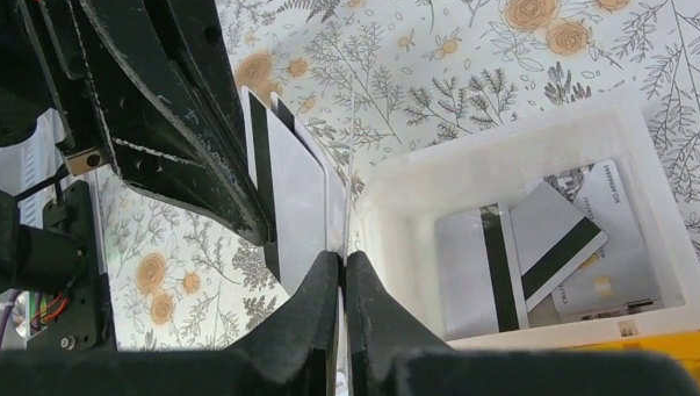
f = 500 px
Q1. Which is farther out, the spot at pixel (611, 280) or the spot at pixel (109, 55)?
A1. the spot at pixel (611, 280)

Q2. Compute the depth of the spot at pixel (599, 194) in camera coordinates.
A2. approx. 30.4 cm

Q3. Length of the straight line joining the spot at pixel (524, 40) and the spot at pixel (599, 194)?
A3. approx. 13.8 cm

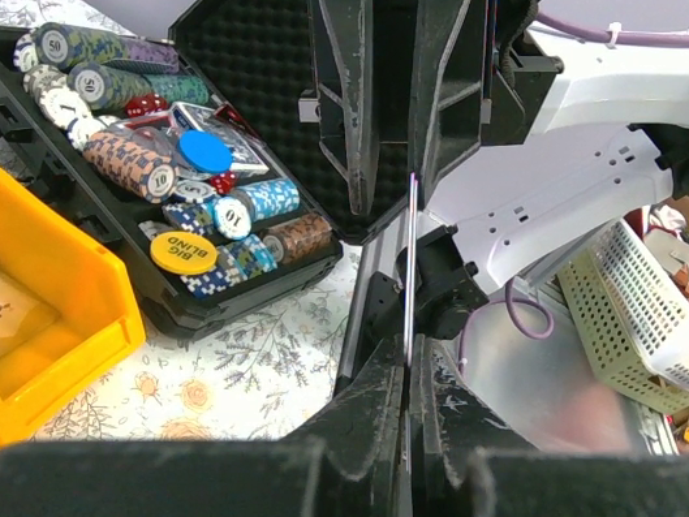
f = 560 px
Q4. Which is farther out, the spot at pixel (632, 64) or the spot at pixel (85, 130)?
A4. the spot at pixel (85, 130)

Q5. Compute the depth of the spot at pixel (48, 284) in camera coordinates.
A5. approx. 43.0 cm

Q6. Length of the straight line joining the spot at pixel (85, 130) and the spot at pixel (511, 390)?
A6. approx. 53.8 cm

